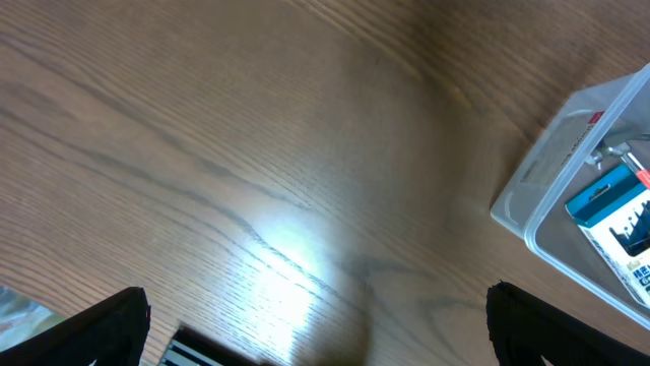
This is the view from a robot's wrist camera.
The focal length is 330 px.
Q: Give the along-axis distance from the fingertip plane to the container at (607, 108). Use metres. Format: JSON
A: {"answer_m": 0.194}
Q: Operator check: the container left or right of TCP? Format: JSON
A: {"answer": "right"}
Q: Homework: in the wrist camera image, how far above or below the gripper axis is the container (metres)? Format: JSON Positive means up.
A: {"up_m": 0.011}
